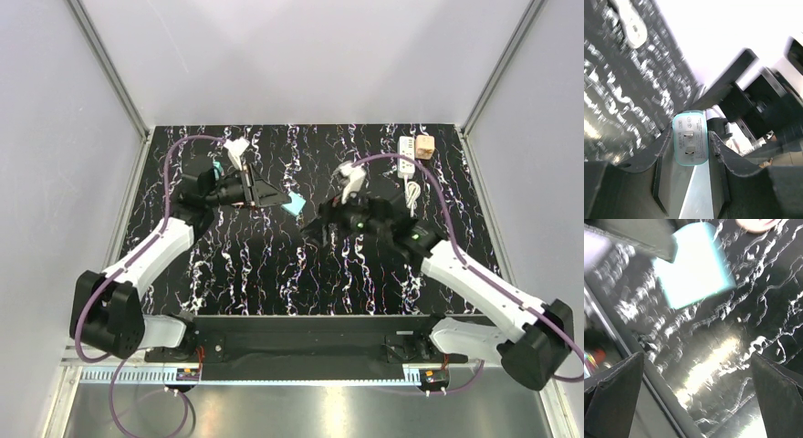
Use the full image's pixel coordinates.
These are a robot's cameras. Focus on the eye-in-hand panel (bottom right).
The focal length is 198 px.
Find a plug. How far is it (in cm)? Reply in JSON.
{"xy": [693, 271], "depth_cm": 11.9}
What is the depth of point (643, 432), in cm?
40.1
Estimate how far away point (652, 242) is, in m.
0.123
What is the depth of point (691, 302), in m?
0.126
